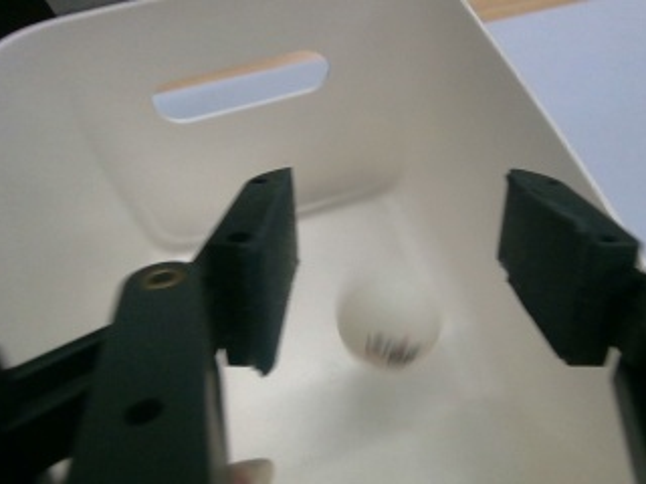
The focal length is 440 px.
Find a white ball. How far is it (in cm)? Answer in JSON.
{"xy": [390, 323], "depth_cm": 25.6}
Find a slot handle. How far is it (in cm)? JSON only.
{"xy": [241, 87], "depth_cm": 33.9}
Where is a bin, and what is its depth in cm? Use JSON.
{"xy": [73, 182], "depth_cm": 19.5}
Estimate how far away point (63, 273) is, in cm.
19.0
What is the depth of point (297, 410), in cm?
23.7
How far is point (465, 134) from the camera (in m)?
0.191
